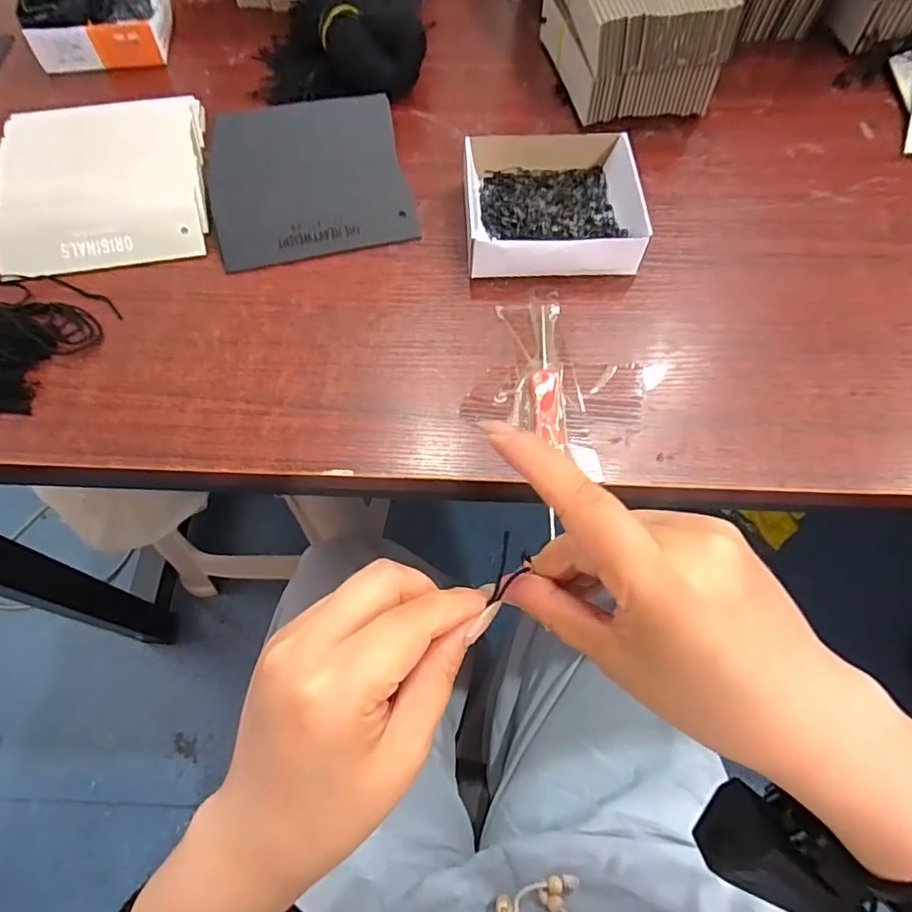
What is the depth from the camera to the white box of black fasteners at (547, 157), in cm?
35.1
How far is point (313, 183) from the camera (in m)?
0.34
